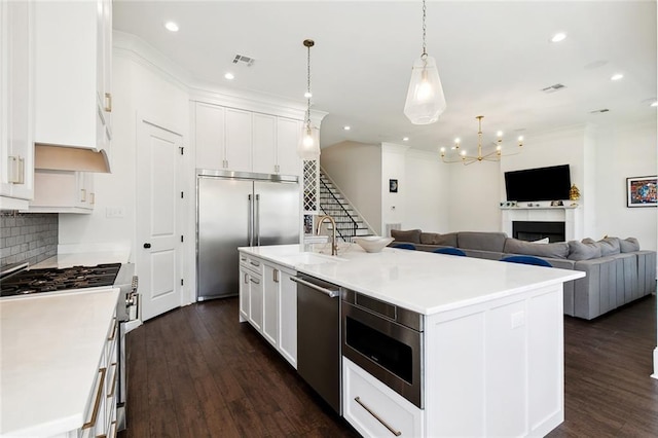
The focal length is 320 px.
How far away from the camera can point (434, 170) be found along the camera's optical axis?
980 centimetres

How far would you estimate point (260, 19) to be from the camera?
3.03 metres

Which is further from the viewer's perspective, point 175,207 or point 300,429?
point 175,207

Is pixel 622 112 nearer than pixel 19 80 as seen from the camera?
No

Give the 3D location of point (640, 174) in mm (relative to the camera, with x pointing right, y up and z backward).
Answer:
(6282, 903, -6363)

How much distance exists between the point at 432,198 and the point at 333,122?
4.69 meters

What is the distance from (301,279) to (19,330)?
1.42 m

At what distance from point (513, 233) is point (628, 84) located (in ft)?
13.9

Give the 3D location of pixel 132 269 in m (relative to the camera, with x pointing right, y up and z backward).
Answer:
(-1.33, -0.34, -2.13)

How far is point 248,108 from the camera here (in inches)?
195

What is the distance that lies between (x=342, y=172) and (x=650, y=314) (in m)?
6.97

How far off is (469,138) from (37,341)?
846cm

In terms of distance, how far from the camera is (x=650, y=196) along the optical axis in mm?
6203

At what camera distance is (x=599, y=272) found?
372 cm

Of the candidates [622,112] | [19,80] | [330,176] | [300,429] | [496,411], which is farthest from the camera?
[330,176]

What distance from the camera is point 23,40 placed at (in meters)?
1.06

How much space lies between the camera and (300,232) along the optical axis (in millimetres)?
5410

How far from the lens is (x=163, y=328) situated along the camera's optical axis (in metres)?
3.51

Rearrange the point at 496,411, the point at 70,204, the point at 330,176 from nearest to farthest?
the point at 496,411 < the point at 70,204 < the point at 330,176

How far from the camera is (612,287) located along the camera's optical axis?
3.95 metres

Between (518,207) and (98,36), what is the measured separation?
8560 millimetres

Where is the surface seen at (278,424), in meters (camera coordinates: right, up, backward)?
(-0.31, -1.25, -1.92)

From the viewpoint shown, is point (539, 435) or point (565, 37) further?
point (565, 37)
